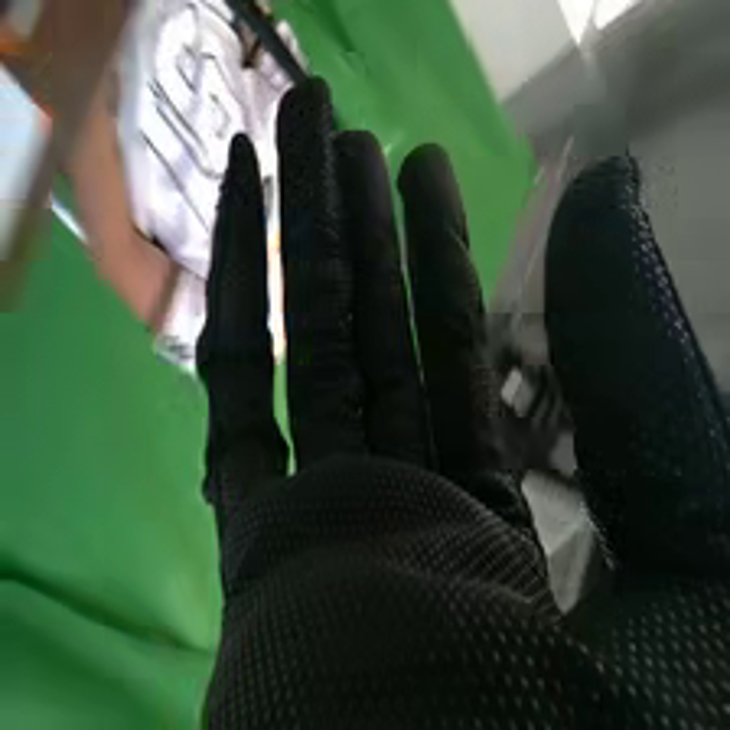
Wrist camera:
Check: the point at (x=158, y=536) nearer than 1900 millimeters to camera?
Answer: Yes
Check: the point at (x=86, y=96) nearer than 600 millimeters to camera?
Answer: Yes
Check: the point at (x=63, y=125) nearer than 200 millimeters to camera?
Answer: No
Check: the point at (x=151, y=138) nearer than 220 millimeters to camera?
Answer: No
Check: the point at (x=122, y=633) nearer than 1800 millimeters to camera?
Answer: Yes
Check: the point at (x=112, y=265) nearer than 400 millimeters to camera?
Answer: No
